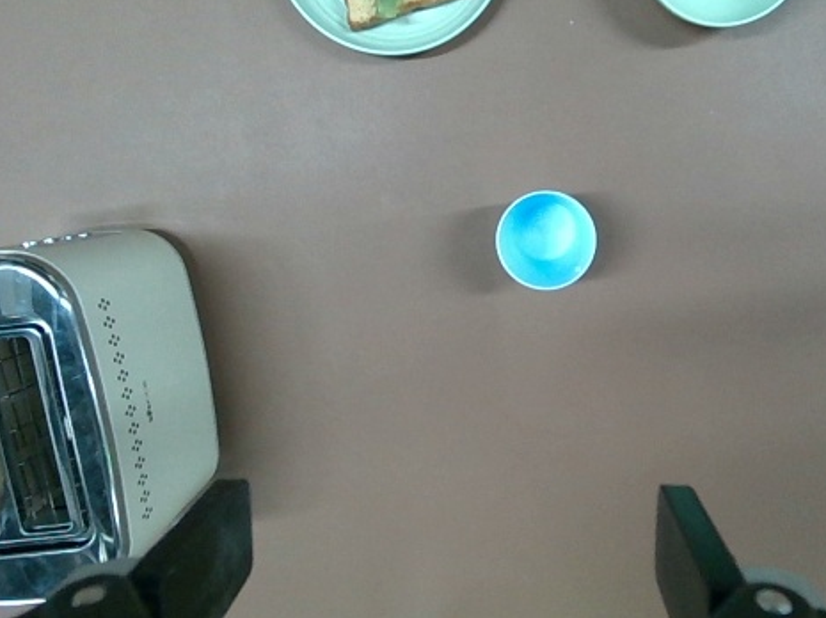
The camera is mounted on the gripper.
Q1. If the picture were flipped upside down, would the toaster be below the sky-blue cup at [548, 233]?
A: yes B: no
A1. B

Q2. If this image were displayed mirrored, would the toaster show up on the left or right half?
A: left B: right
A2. B

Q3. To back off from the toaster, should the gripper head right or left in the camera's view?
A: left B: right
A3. B

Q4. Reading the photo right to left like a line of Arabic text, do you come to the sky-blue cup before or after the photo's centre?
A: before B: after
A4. A

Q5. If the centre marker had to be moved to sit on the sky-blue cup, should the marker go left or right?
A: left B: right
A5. B

